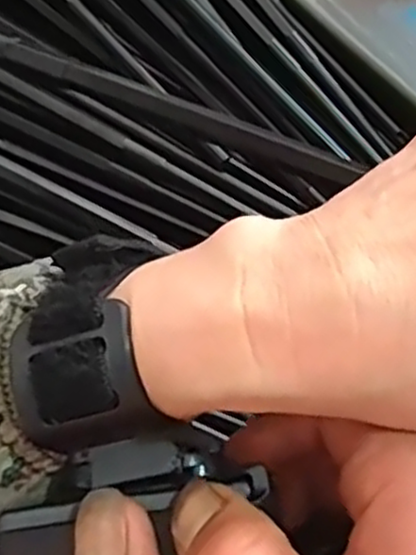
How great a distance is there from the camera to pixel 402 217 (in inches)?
6.82

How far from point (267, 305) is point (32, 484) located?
0.319ft

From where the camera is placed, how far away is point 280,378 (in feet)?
0.569

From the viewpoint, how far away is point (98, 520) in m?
0.196

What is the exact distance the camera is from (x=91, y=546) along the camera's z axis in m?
0.194

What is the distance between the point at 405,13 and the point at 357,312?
29.6cm

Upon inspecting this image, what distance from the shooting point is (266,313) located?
6.86 inches

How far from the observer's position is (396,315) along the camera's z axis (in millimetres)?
162

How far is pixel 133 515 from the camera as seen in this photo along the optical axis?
0.196 meters

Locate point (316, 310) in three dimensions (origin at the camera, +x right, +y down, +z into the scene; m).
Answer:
(0.025, 0.007, 0.168)

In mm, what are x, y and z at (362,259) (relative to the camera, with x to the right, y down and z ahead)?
(37, -4, 170)

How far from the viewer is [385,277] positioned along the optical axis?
0.165 metres

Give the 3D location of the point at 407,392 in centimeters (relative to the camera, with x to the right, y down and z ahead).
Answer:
(4.6, 2.6, 16.6)

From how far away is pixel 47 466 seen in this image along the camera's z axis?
222 mm
